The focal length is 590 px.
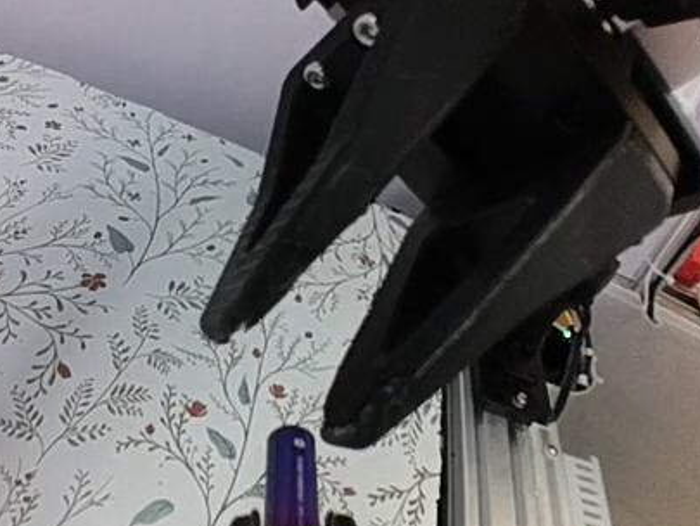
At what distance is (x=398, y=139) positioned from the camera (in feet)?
0.293

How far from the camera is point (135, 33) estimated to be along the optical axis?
58.6cm

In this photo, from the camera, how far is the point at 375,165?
8.9 cm

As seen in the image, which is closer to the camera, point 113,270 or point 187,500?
point 187,500

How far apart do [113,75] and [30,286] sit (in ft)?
1.200

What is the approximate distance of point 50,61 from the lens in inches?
23.99

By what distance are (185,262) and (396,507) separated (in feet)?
0.743

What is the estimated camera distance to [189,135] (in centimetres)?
56.5

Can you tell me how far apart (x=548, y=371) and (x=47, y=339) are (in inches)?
15.68

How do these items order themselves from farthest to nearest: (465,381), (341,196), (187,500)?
(465,381), (187,500), (341,196)

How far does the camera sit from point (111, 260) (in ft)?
1.272

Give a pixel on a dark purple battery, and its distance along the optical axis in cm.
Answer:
[292, 523], 9.4 cm

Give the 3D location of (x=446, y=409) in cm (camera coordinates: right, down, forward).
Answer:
(7.2, 10.7, 42.2)

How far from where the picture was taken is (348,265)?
500mm

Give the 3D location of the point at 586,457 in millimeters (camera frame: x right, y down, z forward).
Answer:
(189, 153, 426)

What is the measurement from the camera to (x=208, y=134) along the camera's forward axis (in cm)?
58.0

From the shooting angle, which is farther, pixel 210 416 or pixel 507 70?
pixel 210 416

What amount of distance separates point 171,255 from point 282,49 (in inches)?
11.05
